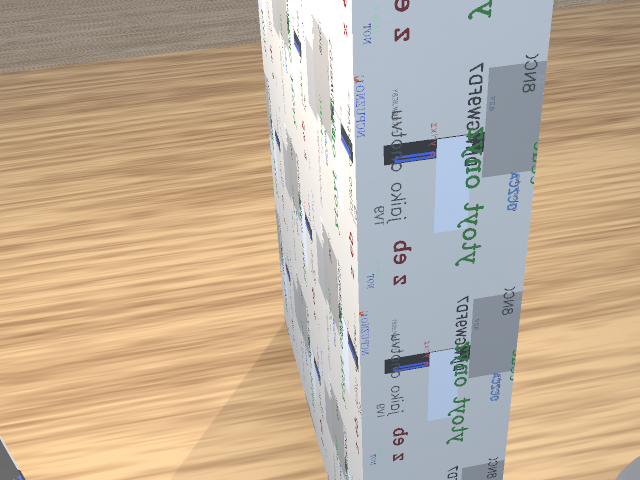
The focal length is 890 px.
Query: Tell me if the point at [383, 293] is beyond 600 millimetres from the camera.
1. Yes
2. No
Result: 2
Query: Which one is less deep in the scene, the point at [298, 306] or the point at [417, 97]?
1. the point at [417, 97]
2. the point at [298, 306]
Result: 1
Query: Which is closer to the camera if you compare the point at [545, 140] and the point at [154, 44]?
1. the point at [154, 44]
2. the point at [545, 140]
Result: 2
Query: Can you measure the point at [417, 97] to the point at [383, 293]?
1. 152 millimetres
2. 232 millimetres
3. 65 millimetres
4. 99 millimetres
Result: 3
Query: Compute the norm of the vector from the point at [327, 85] to the point at [154, 44].
1. 17188 millimetres
2. 5077 millimetres
3. 2759 millimetres
4. 9341 millimetres
Result: 3
Query: How far away from the viewer does the point at [398, 419] sit?
1. 607 millimetres
2. 151 millimetres
3. 303 millimetres
Result: 3
Query: In three-dimensional space, how far apart are the point at [298, 306] and the point at [398, 419]?
1. 146 millimetres
2. 565 millimetres
3. 229 millimetres
4. 360 millimetres
Result: 1
